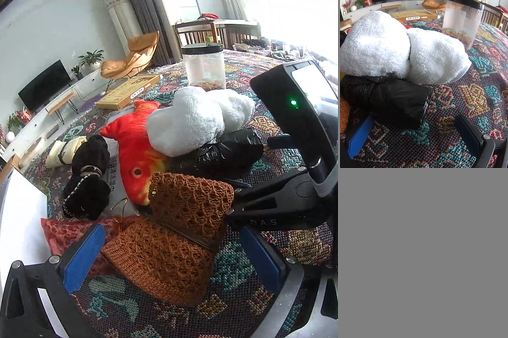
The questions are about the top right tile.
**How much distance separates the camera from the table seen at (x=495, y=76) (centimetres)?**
16.7 centimetres.

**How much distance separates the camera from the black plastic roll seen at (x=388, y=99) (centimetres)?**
8.2 centimetres.

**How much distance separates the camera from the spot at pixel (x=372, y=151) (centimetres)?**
8.2 centimetres.

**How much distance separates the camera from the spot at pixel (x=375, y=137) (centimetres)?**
9.4 centimetres.

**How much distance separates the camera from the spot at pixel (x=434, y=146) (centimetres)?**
9.5 centimetres.

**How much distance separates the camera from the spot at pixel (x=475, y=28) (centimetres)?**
17.7 centimetres.

